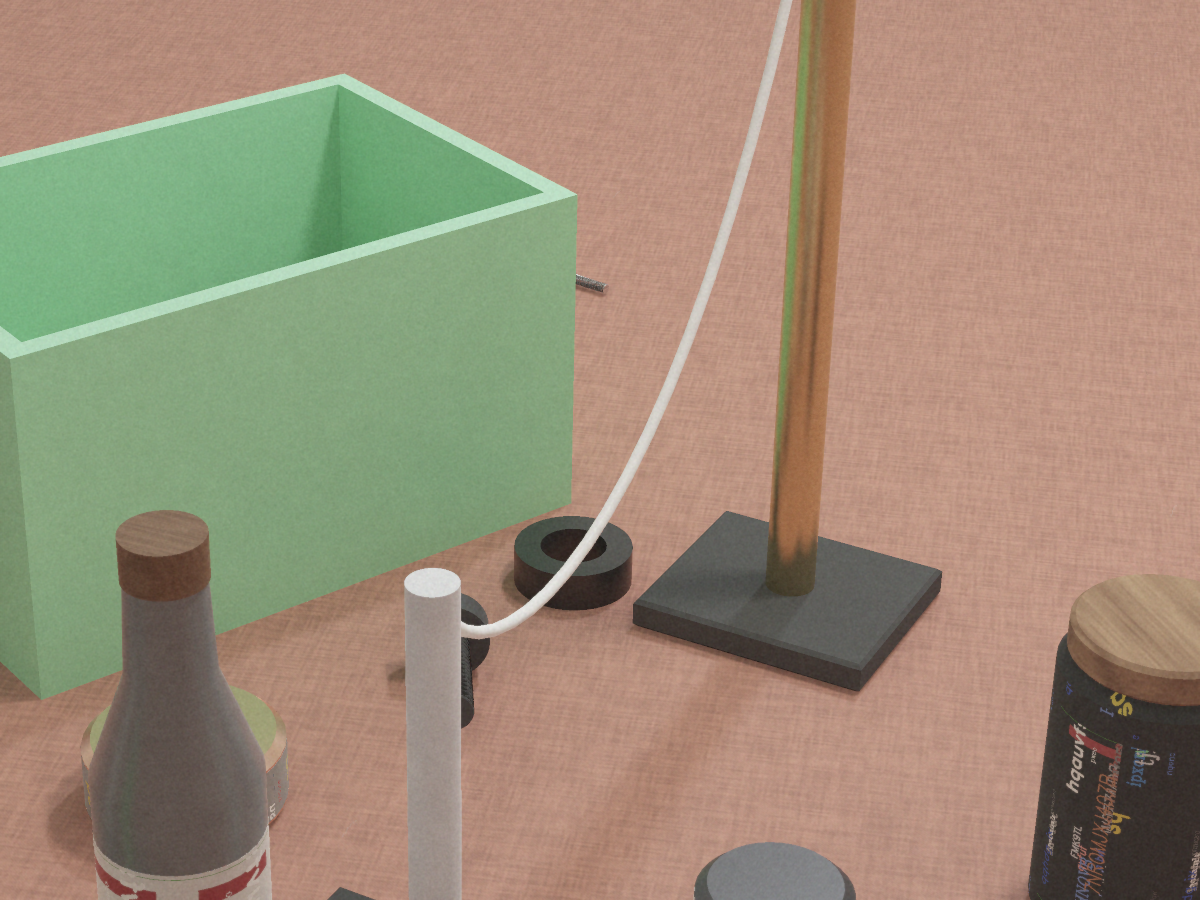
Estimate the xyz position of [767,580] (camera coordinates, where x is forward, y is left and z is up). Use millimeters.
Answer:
(1259, -79, -62)

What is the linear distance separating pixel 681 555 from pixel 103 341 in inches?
12.16

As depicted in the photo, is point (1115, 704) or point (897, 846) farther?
point (897, 846)

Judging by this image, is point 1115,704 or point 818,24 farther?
point 818,24

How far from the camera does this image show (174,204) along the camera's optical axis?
1.363 m

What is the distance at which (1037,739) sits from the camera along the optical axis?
118.1 centimetres

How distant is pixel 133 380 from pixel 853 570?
1.169 ft

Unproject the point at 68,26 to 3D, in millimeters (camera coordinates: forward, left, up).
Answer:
(1965, 391, 312)

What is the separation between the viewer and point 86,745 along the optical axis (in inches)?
43.42

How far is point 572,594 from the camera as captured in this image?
1.263m

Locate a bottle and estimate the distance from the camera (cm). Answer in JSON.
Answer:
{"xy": [175, 736], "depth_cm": 88.1}

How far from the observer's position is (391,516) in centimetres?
128.2

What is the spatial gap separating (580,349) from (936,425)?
0.210 meters

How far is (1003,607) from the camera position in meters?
1.278

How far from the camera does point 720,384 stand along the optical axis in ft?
4.851

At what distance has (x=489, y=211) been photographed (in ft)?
4.122

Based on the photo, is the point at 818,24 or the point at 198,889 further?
the point at 818,24

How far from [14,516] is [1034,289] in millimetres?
690
